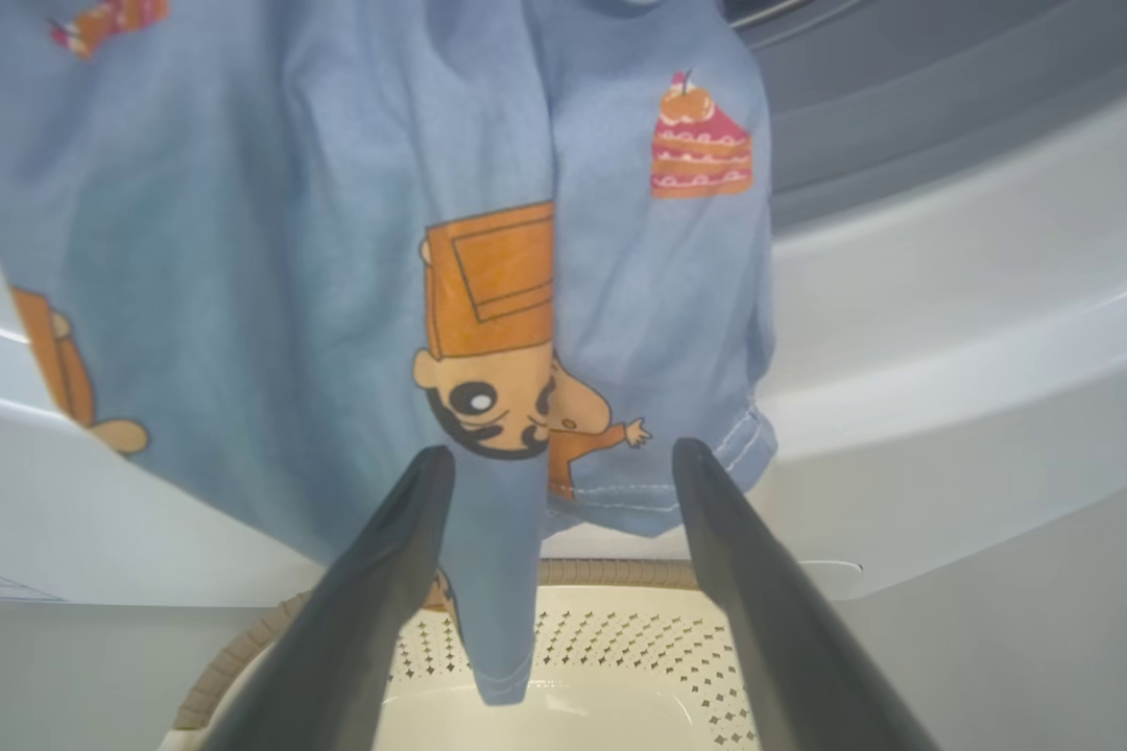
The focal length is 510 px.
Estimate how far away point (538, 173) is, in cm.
8.9
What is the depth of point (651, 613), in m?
0.272
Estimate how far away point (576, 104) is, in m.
0.089
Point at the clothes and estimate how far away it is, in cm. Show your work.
Location: (328, 262)
Edge pixels: (34, 353), (772, 353)
Apparent span = 772 - 34 = 738 px
True span ≈ 13.9 cm
Distance = focal length × true span / apparent span = 510 × 13.9 / 738 = 9.6 cm
